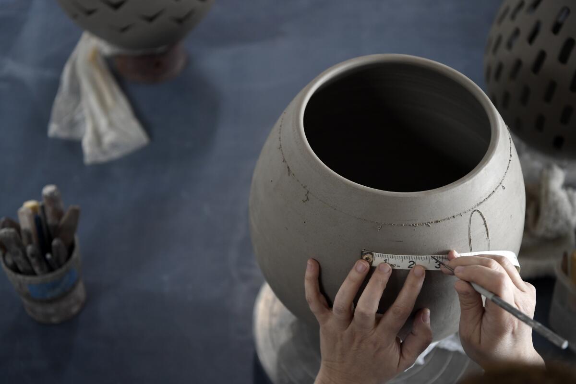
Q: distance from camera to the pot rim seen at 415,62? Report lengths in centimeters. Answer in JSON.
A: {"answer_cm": 101.5}
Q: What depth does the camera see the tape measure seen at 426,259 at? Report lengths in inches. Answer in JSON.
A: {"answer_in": 35.7}
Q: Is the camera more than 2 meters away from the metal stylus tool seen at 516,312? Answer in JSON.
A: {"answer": false}
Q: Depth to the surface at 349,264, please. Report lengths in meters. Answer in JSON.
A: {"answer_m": 0.925}
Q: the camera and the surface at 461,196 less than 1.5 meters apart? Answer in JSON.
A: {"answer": true}
